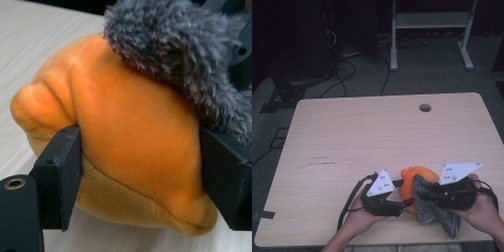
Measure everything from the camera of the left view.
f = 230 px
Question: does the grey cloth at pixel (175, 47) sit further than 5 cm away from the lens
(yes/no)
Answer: Yes

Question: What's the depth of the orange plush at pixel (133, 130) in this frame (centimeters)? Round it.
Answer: 9

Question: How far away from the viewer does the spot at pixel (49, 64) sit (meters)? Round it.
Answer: 0.10

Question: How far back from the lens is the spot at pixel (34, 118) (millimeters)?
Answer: 95

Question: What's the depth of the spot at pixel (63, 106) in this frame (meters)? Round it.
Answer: 0.09

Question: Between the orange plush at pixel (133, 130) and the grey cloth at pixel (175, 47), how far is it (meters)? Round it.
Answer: 0.03

